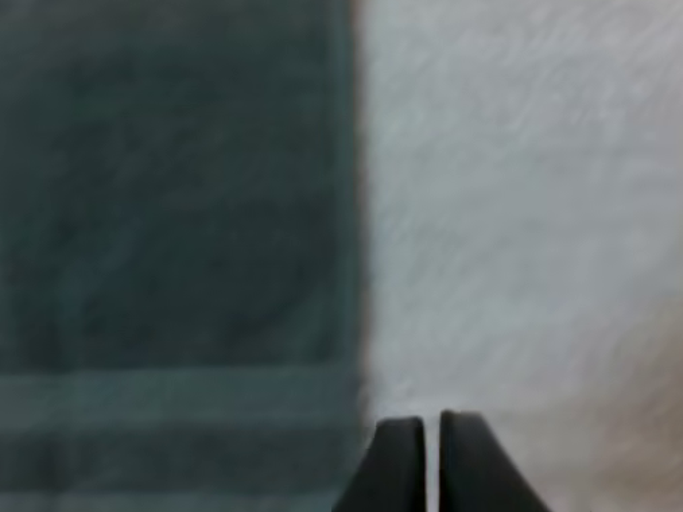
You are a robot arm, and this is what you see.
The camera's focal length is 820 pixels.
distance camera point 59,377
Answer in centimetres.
39
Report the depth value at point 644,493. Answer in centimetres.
30
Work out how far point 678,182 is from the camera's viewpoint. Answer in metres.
0.32
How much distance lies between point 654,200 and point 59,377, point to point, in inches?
11
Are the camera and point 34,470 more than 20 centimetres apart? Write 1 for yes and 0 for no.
1
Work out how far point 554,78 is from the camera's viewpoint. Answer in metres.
0.35
